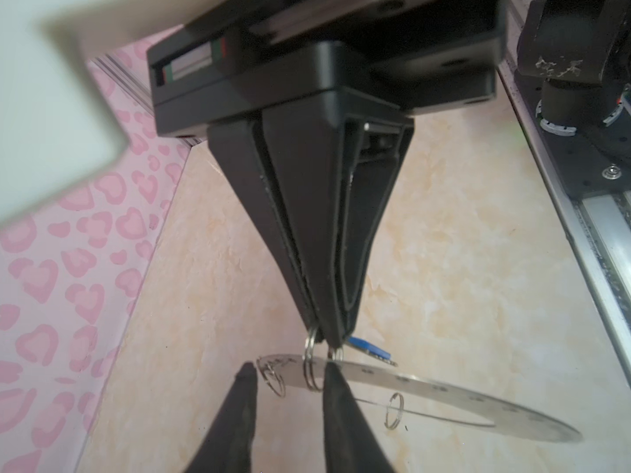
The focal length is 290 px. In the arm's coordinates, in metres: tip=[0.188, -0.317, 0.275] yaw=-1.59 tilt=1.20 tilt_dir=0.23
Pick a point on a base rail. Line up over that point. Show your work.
Base rail: at (628, 266)
Where the gripper would land: (436, 427)
Offset right in the image ≈ 0.191 m
Offset up in the image ≈ 0.103 m
Image right, in the arm's axes = (cos(yaw), sin(yaw)) = (cos(-1.59), sin(-1.59)) = (-0.019, -1.000)
Image up, in the arm's axes = (-sin(yaw), cos(yaw)) = (1.000, -0.019)
Move = offset right × image right + offset up × image up = 0.191 × (-0.019, -1.000) + 0.103 × (1.000, -0.019) = (0.099, -0.193) m
Goal = tip + move = (0.188, -0.317) + (0.099, -0.193) = (0.287, -0.510) m
Length of the move = √(0.099² + (-0.193)²) = 0.217 m
Lined up already (within 0.02 m)? 0.217 ≥ 0.02, so no
